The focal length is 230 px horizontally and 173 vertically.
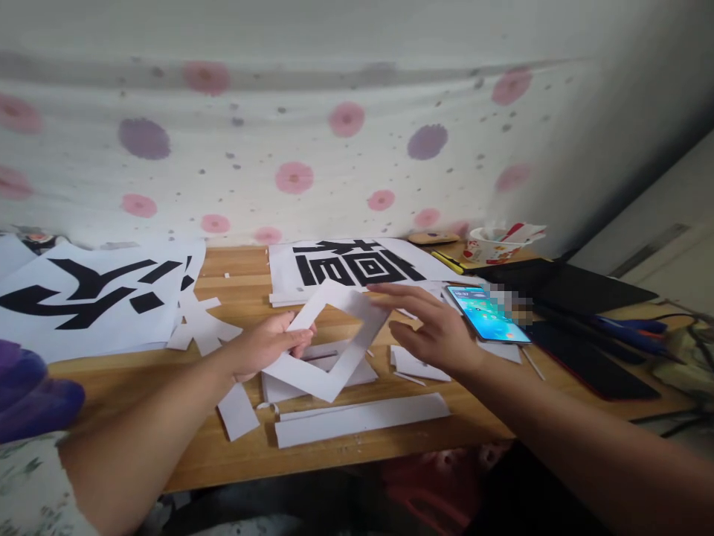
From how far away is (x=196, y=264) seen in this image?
1.629ft

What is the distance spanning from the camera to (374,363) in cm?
34.4

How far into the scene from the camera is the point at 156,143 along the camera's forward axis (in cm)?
38.5

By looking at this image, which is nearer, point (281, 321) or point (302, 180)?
point (281, 321)

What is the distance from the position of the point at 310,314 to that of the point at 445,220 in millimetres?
671

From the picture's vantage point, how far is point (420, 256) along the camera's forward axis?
0.65 metres

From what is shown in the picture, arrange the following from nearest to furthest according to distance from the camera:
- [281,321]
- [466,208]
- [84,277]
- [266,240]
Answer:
[281,321]
[84,277]
[266,240]
[466,208]

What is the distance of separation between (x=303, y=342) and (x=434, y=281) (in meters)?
0.36

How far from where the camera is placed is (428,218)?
76.4 centimetres

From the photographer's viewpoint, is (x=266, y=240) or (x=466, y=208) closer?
(x=266, y=240)

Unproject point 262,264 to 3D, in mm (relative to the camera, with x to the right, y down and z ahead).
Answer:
(-230, -9, 539)

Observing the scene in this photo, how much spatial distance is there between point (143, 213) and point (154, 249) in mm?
125

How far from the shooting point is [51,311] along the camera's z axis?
29.7 centimetres

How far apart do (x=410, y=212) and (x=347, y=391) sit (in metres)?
0.62

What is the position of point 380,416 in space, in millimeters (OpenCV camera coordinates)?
(24, 219, 272)

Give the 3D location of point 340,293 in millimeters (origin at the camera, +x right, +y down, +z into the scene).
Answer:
(-22, 42, 292)

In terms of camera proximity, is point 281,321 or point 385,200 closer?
point 281,321

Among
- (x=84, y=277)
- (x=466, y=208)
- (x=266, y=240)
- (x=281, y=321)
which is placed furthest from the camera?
(x=466, y=208)

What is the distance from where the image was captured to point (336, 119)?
48.6cm

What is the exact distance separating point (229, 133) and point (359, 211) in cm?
38.1

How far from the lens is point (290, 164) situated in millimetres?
518

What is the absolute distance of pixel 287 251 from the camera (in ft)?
2.01

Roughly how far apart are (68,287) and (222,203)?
390mm
